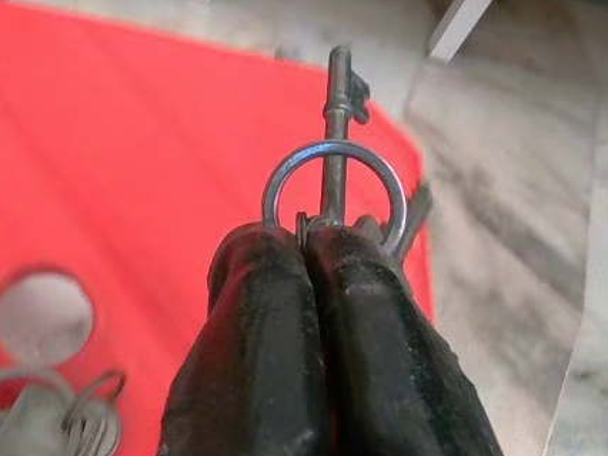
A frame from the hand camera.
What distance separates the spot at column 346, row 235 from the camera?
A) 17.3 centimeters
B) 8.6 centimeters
B) 8.6 centimeters
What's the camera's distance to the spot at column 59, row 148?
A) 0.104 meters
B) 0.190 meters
B) 0.190 meters
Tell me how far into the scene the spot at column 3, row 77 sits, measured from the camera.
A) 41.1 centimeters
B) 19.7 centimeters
B) 19.7 centimeters
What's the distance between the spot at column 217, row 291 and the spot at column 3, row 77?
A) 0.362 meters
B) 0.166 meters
B) 0.166 meters
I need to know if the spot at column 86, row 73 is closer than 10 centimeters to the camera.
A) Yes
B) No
B) No
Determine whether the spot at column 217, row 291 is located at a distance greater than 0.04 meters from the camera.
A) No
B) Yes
B) Yes
